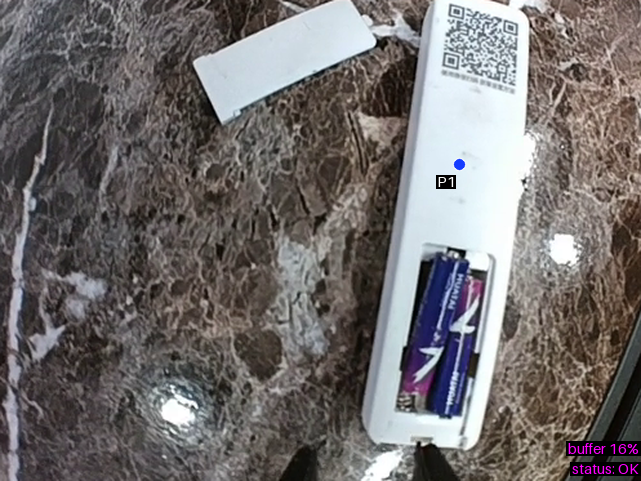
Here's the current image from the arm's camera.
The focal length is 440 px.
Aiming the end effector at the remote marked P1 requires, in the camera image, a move up.
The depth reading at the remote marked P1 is 12.8 cm.
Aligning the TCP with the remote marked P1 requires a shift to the right.
